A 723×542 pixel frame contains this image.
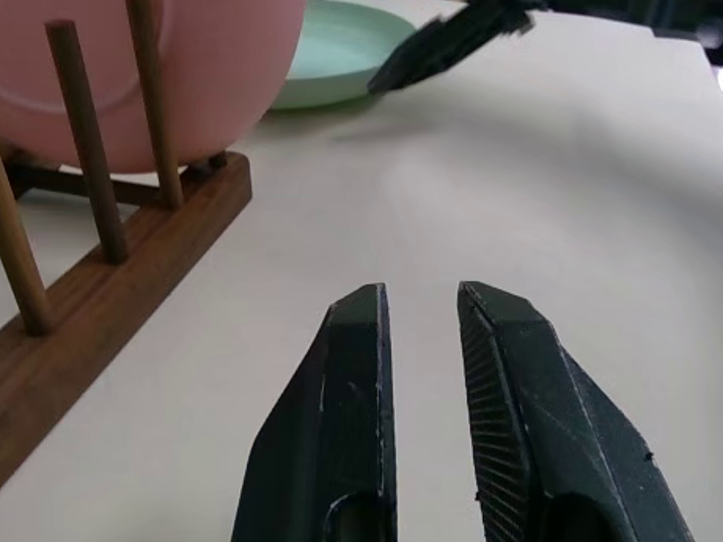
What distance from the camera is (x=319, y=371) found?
0.074 m

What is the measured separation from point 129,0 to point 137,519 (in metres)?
0.155

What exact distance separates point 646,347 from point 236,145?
0.223 m

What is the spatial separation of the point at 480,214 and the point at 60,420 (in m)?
0.185

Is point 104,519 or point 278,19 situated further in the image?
point 278,19

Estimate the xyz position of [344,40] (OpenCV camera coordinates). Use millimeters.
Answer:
(-13, -178, 472)

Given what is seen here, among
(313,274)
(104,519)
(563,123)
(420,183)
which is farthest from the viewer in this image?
(563,123)

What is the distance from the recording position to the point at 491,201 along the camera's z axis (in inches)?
11.38

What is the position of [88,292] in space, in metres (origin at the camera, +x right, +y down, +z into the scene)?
(-0.087, 0.007, 0.198)

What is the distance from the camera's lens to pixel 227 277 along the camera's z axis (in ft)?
0.777

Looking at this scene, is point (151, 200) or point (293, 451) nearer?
point (293, 451)

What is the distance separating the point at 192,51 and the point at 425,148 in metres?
0.152

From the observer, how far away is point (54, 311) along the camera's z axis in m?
0.188

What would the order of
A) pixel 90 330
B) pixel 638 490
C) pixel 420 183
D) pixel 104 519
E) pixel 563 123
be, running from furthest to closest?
pixel 563 123 > pixel 420 183 > pixel 90 330 > pixel 104 519 > pixel 638 490

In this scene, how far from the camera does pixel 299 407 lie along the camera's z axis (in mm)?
71

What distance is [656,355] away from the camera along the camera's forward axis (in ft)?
0.689

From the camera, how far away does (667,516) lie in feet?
0.196

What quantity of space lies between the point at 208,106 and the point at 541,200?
15.8cm

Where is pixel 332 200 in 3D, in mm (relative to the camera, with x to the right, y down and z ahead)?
(-13, -33, 287)

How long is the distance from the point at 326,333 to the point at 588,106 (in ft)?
1.197

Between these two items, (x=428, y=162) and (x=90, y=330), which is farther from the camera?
(x=428, y=162)

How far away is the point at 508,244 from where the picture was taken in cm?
26.0

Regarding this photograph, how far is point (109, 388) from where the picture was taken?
0.190m
